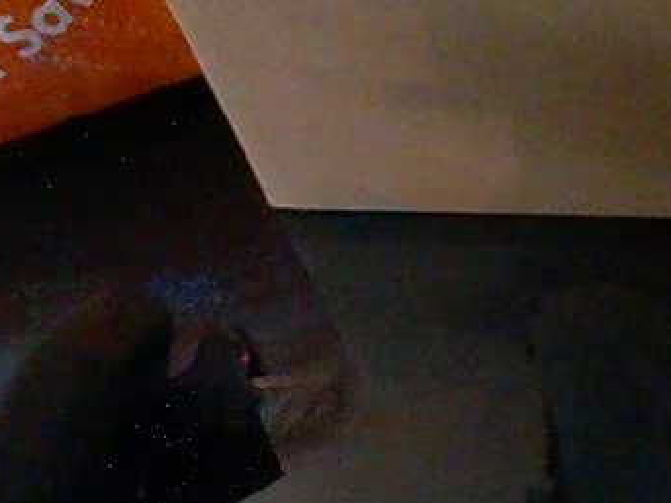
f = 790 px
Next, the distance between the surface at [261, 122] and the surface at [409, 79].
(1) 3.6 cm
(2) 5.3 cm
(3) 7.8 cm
1
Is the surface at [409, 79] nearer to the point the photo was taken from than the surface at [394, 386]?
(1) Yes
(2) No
1
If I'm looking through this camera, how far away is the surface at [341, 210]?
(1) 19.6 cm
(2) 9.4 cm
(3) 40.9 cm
1
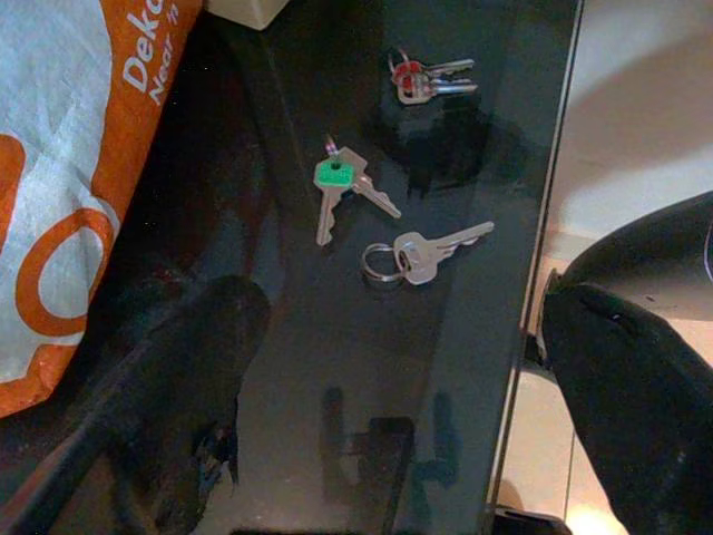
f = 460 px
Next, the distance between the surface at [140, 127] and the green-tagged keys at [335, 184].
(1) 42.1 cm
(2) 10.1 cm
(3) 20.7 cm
2
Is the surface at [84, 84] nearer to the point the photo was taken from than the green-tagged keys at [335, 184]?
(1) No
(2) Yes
2
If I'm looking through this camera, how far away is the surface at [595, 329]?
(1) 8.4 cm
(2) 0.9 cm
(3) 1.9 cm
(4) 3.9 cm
1
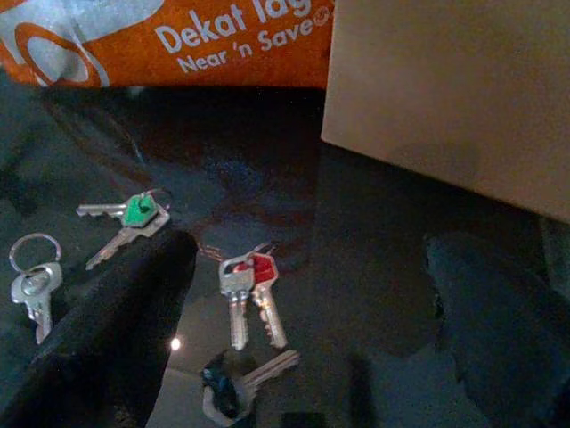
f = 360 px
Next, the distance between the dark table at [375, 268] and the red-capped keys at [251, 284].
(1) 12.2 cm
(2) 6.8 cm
2
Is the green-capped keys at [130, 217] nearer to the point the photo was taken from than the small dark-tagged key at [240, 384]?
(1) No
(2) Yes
1
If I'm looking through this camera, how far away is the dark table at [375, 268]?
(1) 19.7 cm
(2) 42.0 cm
1
